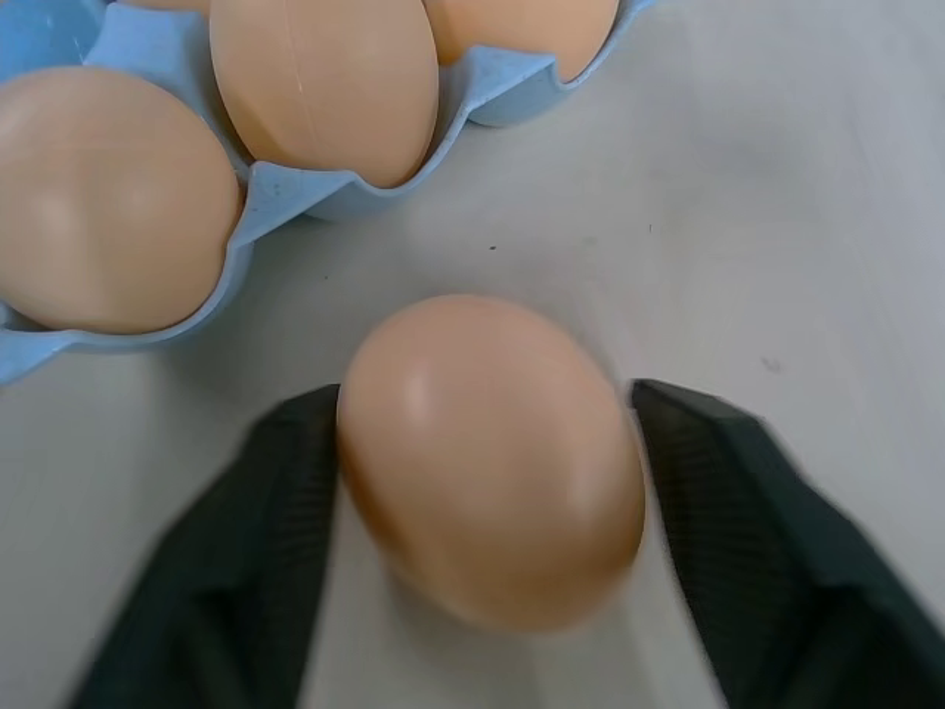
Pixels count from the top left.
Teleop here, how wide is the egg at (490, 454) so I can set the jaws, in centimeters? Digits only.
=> 4.3
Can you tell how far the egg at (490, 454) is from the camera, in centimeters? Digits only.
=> 7.5
